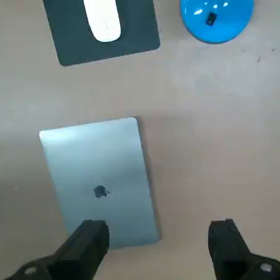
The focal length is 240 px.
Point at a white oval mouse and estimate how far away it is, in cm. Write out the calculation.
Pixel: (103, 21)
Edges: (88, 22), (118, 16)
Size in pixels = sqrt((118 - 88)^2 + (22 - 16)^2) = 31 px
True size: about 5.9 cm
Distance = focal length * true size / size in pixels = 240 * 5.9 / 31 = 45.7 cm
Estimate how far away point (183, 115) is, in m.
0.51
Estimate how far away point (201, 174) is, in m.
0.53
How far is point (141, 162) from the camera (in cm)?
52.1
